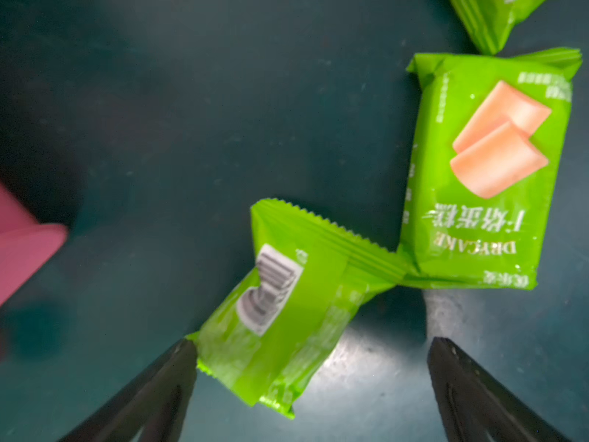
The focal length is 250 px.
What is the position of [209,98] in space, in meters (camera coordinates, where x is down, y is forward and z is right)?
(-0.048, 0.105, -0.035)

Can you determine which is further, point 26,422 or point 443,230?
point 26,422

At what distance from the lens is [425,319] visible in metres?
0.108

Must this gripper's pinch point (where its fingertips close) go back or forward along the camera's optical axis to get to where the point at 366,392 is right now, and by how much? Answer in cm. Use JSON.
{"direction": "forward", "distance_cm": 2.2}

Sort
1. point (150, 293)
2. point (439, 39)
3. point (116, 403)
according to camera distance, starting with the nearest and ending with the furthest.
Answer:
point (116, 403) < point (439, 39) < point (150, 293)

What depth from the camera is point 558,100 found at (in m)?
0.073

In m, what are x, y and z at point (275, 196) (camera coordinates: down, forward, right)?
(-0.010, 0.107, -0.008)

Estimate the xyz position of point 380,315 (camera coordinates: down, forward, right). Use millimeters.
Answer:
(40, 111, 39)

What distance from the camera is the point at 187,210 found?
0.374 ft

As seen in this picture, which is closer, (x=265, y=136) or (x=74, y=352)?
(x=265, y=136)

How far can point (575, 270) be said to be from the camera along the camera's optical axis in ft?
0.321

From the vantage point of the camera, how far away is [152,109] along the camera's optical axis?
0.357 feet

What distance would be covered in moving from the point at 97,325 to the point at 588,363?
0.229m

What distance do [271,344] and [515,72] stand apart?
0.385 ft

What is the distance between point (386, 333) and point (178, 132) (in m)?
0.124

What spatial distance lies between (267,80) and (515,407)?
4.93 inches

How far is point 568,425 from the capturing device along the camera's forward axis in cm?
10.9

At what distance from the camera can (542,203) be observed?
7.8 centimetres

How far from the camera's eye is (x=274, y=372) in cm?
9.1

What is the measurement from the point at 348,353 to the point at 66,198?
0.481 ft

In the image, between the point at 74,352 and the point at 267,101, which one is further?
the point at 74,352

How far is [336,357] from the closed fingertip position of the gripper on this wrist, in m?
0.027

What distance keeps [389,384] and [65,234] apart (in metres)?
0.165

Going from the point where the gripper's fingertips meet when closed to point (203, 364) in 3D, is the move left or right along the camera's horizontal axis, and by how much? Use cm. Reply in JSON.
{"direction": "left", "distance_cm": 4.0}

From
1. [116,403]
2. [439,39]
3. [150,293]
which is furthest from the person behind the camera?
[150,293]

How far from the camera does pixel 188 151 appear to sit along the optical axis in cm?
11.0

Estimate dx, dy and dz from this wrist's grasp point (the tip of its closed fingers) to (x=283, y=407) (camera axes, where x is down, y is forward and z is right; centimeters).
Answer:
(1.8, 0.1, -1.0)
